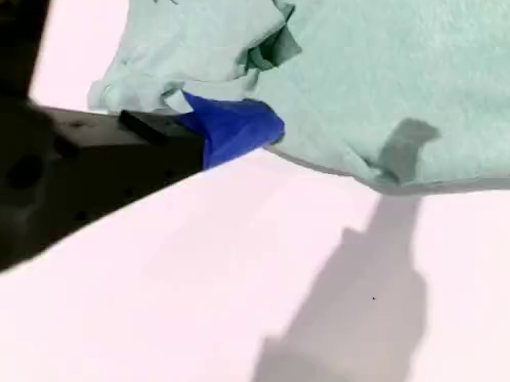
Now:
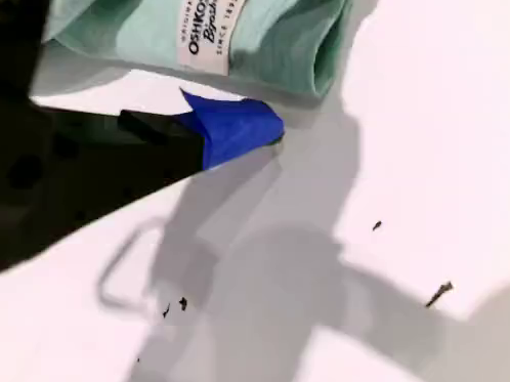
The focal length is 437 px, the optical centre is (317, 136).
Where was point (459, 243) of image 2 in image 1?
out of view
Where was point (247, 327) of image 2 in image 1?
out of view
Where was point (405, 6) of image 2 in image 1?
out of view
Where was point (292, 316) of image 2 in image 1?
out of view
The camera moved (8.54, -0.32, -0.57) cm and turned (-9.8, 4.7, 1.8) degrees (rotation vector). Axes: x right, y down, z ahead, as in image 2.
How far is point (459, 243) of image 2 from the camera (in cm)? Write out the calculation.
In image 1: out of view, so can't triangulate
Depth by eye ≈ 9.2 cm
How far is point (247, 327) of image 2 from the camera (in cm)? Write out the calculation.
In image 1: out of view, so can't triangulate
Depth by eye ≈ 11.4 cm
